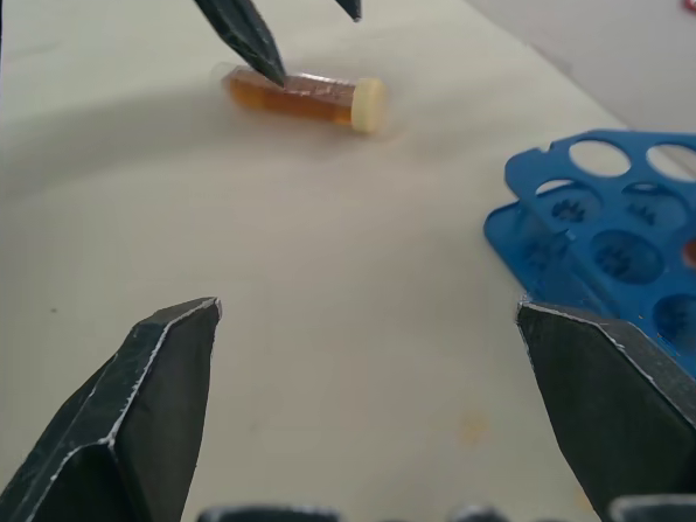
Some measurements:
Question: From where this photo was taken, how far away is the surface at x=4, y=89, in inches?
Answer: 13.7 in.

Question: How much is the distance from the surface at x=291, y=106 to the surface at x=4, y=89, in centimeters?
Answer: 23.9 cm.

